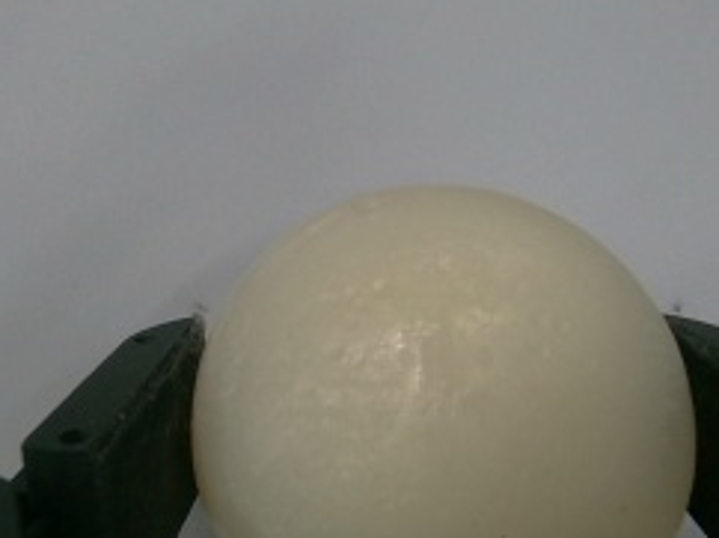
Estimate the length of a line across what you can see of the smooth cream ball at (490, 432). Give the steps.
Real size ≈ 6.1 cm
Opposite edges: (194, 432), (693, 432)
Apparent size = 693 − 194 = 499 px
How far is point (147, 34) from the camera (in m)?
0.15
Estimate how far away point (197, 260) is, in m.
0.13
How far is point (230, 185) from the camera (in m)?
0.13
